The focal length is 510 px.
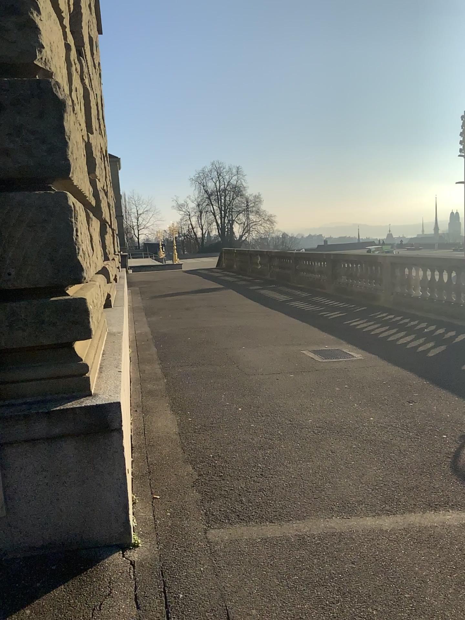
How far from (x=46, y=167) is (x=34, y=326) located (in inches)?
29.5

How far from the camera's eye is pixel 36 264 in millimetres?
2438

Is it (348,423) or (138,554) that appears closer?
(138,554)

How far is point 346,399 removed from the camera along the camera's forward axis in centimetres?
447

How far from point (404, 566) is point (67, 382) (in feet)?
5.89

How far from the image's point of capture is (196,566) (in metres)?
2.33

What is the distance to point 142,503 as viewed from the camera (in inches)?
121

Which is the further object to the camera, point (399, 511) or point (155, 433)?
point (155, 433)

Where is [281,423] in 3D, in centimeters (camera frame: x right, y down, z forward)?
(39, 94, 401)

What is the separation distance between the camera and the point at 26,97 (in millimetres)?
2342

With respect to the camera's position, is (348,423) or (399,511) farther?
(348,423)

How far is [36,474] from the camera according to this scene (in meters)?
2.40

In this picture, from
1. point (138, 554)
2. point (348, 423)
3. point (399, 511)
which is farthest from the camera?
point (348, 423)

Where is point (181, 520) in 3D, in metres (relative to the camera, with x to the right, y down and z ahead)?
(-0.27, 1.17, 2.76)

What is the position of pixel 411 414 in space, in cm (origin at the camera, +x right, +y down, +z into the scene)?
(146, 90, 416)

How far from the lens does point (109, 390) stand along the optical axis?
266 cm

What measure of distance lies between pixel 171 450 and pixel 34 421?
4.79 ft

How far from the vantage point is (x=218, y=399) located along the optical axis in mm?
4531

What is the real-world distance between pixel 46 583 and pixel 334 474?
5.81 ft

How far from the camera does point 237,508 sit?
285 centimetres

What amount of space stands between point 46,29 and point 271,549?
267 cm

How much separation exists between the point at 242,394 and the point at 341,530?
2.09m

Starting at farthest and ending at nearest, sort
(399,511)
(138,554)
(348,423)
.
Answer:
(348,423)
(399,511)
(138,554)
